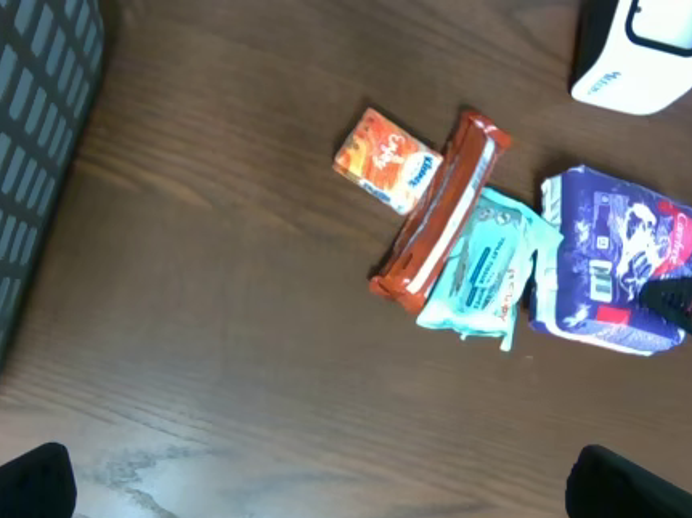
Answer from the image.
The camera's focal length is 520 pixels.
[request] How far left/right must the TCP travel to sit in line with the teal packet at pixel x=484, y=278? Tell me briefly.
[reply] Close to 13.1 cm right.
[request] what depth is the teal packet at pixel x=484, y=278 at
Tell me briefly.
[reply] Close to 41.2 cm.
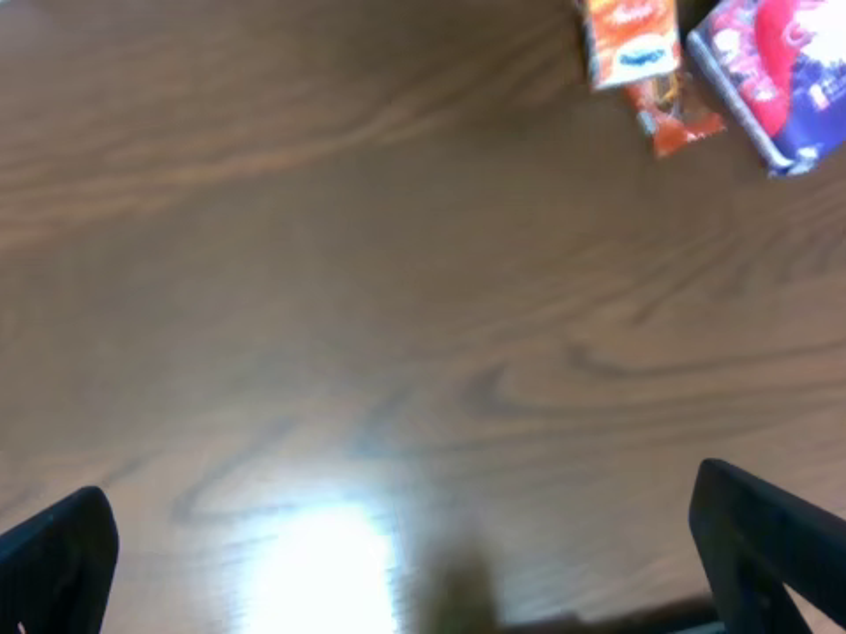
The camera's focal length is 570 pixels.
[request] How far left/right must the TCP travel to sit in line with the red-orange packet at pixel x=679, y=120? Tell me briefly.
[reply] Close to 21.3 cm right.
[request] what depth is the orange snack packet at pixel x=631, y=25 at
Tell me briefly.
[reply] Close to 38.1 cm.
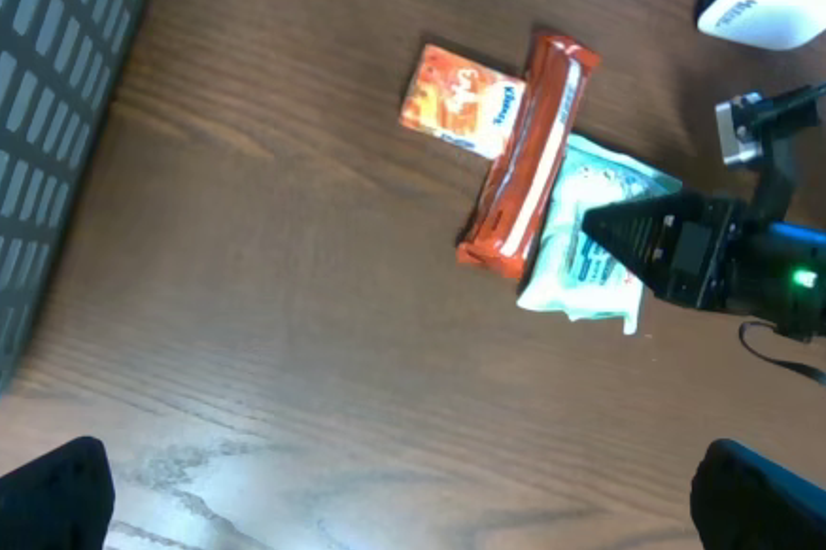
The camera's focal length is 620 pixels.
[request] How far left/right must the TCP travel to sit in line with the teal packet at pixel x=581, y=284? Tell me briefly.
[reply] Close to 12.6 cm right.
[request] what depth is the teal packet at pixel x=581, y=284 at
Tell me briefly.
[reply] Close to 42.6 cm.
